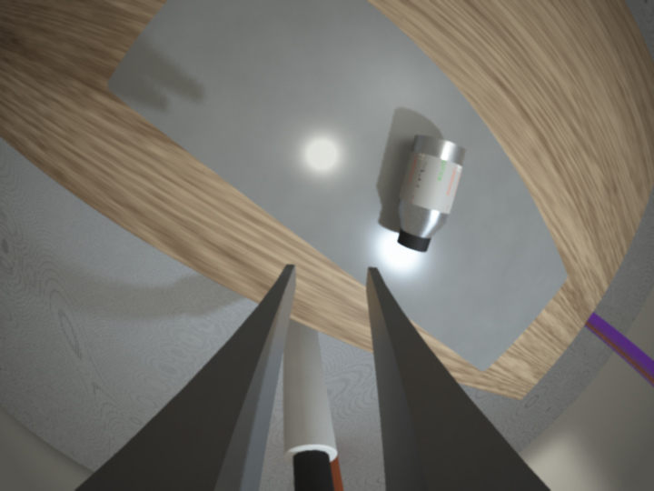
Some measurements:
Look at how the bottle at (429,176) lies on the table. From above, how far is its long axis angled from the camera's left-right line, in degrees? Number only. 78
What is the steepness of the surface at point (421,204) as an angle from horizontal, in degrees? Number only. 34
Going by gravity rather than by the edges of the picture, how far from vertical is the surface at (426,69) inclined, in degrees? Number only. 90
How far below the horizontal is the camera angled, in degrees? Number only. 68
